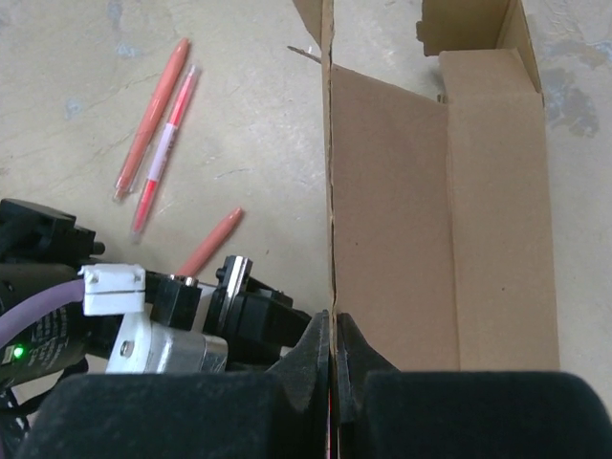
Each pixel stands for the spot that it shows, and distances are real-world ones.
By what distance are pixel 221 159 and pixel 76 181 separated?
13.4cm

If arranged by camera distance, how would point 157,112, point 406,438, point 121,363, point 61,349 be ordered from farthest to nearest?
1. point 157,112
2. point 61,349
3. point 121,363
4. point 406,438

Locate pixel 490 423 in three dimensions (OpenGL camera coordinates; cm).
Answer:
(1.4, -1.5, -3.1)

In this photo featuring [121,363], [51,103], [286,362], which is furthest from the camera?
[51,103]

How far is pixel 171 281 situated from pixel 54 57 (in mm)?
338

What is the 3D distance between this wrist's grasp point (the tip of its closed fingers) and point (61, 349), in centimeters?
13.2

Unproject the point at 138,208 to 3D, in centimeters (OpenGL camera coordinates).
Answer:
(-13.9, 1.7, -35.7)

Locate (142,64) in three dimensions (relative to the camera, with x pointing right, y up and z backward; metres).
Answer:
(-0.139, 0.142, -0.368)

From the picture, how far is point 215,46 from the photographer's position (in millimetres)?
355

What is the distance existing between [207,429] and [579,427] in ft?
0.094

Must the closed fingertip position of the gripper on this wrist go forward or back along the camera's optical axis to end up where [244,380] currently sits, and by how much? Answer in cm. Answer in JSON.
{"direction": "back", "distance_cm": 10.9}

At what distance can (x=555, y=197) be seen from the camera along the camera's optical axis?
0.966 feet

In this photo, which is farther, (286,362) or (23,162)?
(23,162)

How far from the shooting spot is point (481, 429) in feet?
0.100

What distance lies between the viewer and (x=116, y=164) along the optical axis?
370mm

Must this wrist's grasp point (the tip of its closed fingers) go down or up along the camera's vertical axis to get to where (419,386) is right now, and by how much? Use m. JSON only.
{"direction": "up", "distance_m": 0.024}

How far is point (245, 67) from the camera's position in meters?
0.349

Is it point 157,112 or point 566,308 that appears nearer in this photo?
point 566,308

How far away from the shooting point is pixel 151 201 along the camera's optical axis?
1.179 ft

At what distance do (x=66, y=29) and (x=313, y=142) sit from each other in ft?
0.816

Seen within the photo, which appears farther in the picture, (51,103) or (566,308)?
(51,103)

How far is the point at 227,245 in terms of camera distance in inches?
13.60

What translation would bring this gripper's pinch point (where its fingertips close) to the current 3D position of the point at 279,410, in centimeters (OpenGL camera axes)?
(-1.2, 2.0, 10.5)

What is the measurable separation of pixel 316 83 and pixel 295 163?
0.219 ft

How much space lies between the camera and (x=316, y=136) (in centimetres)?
33.4

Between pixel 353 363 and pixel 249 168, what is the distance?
272 mm

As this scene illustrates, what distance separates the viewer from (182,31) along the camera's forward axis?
1.187 ft
